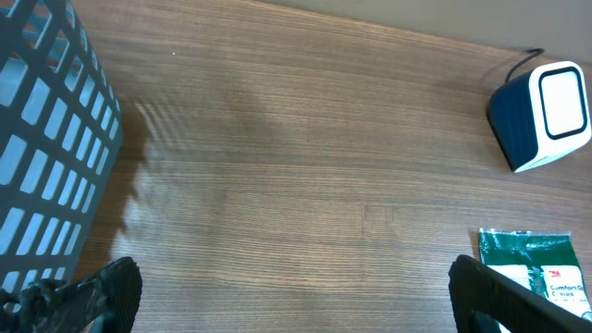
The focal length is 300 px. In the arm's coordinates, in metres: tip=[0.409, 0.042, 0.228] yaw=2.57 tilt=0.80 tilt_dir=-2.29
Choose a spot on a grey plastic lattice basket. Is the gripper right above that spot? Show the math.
Grey plastic lattice basket: at (35, 156)
Spot straight below the gripper: (260, 270)
Error right in the picture ≈ -0.156 m
Error up in the picture ≈ 0.069 m
Picture right, in the arm's axes = (cos(yaw), sin(yaw)) = (cos(2.57), sin(2.57)) = (-0.841, 0.541)
Picture up, in the arm's axes = (-sin(yaw), cos(yaw)) = (-0.541, -0.841)
Move = error right × picture right + error up × picture up = -0.156 × (-0.841, 0.541) + 0.069 × (-0.541, -0.841) = (0.094, -0.142) m
Target = tip + move = (0.409, 0.042) + (0.094, -0.142) = (0.503, -0.100) m
Distance to move = √(0.094² + (-0.142)²) = 0.170 m
Lined up (within 0.02 m)? 0.170 ≥ 0.02, so no
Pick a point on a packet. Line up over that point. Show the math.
Packet: at (529, 255)
Spot straight below the gripper: (260, 270)
Error right in the picture ≈ 0.332 m
Error up in the picture ≈ 0.020 m
Picture right, in the arm's axes = (cos(yaw), sin(yaw)) = (cos(2.57), sin(2.57)) = (-0.841, 0.541)
Picture up, in the arm's axes = (-sin(yaw), cos(yaw)) = (-0.541, -0.841)
Move = error right × picture right + error up × picture up = 0.332 × (-0.841, 0.541) + 0.020 × (-0.541, -0.841) = (-0.290, 0.163) m
Target = tip + move = (0.409, 0.042) + (-0.290, 0.163) = (0.119, 0.205) m
Distance to move = √((-0.290)² + 0.163²) = 0.333 m
Lined up already (within 0.02 m)? 0.333 ≥ 0.02, so no
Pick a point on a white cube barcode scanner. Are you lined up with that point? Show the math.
White cube barcode scanner: at (537, 111)
Spot straight below the gripper: (260, 270)
Error right in the picture ≈ 0.319 m
Error up in the picture ≈ 0.184 m
Picture right, in the arm's axes = (cos(yaw), sin(yaw)) = (cos(2.57), sin(2.57)) = (-0.841, 0.541)
Picture up, in the arm's axes = (-sin(yaw), cos(yaw)) = (-0.541, -0.841)
Move = error right × picture right + error up × picture up = 0.319 × (-0.841, 0.541) + 0.184 × (-0.541, -0.841) = (-0.368, 0.018) m
Target = tip + move = (0.409, 0.042) + (-0.368, 0.018) = (0.041, 0.060) m
Distance to move = √((-0.368)² + 0.018²) = 0.368 m
Lined up (within 0.02 m)? 0.368 ≥ 0.02, so no
